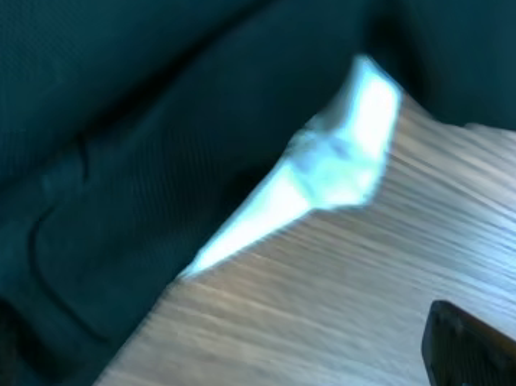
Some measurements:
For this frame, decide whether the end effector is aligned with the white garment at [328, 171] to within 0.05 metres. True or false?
True
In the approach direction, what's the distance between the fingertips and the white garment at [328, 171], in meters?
Around 0.05 metres
